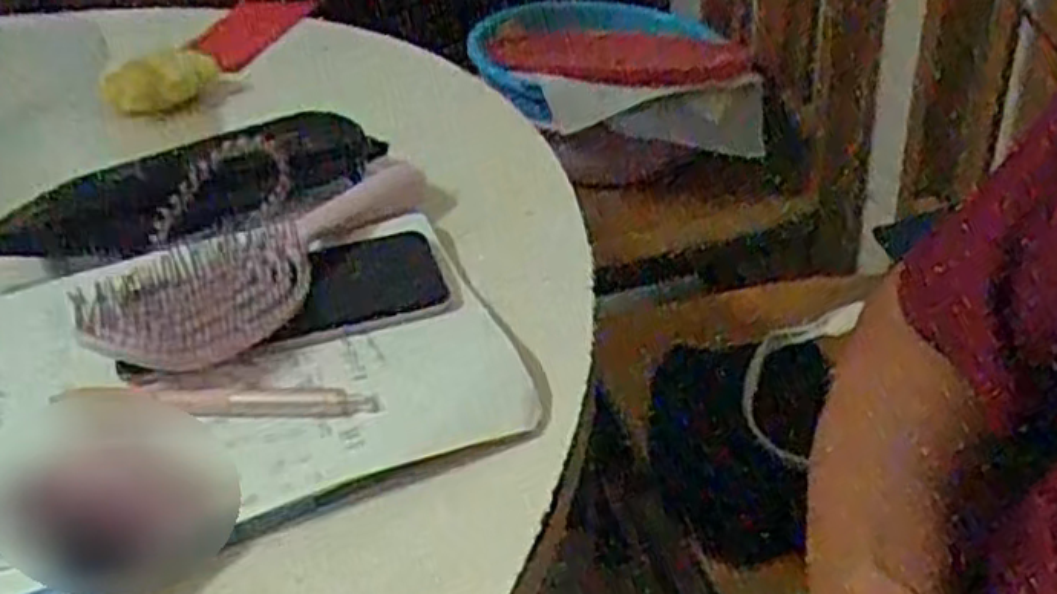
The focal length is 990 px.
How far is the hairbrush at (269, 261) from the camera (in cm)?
51.9
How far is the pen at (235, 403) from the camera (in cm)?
44.0
